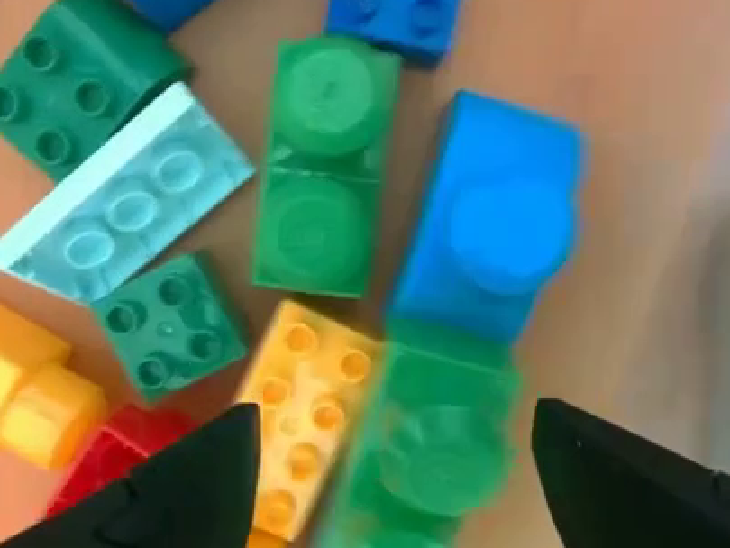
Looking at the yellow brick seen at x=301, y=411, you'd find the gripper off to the right in this shot.
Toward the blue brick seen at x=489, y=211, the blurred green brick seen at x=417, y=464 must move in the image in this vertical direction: up.
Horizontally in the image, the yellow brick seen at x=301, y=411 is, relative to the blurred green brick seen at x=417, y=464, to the left.
